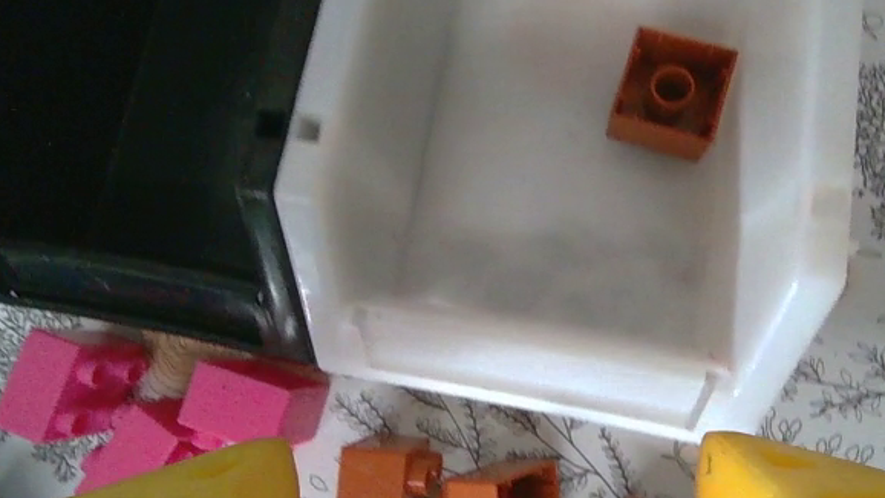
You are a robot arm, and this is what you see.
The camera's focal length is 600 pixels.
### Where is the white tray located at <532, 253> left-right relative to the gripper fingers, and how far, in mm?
right 14 mm

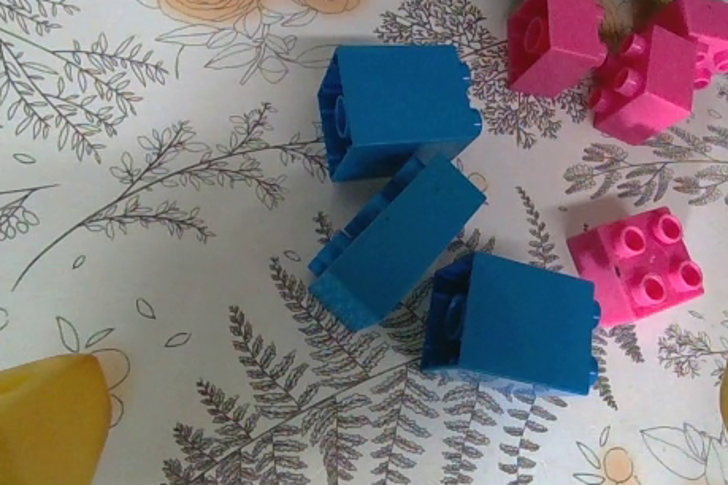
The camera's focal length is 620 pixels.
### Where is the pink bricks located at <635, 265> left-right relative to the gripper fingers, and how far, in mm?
right 73 mm

